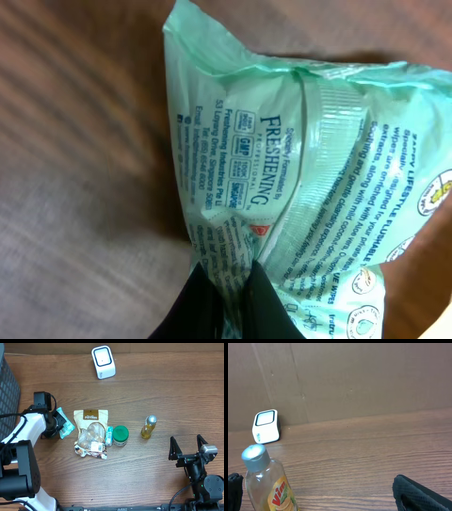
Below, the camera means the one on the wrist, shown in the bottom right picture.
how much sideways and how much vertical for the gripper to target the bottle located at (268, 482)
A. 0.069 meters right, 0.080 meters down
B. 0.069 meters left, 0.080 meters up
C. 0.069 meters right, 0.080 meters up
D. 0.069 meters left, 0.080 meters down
D
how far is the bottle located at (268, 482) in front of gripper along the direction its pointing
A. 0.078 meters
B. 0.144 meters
A
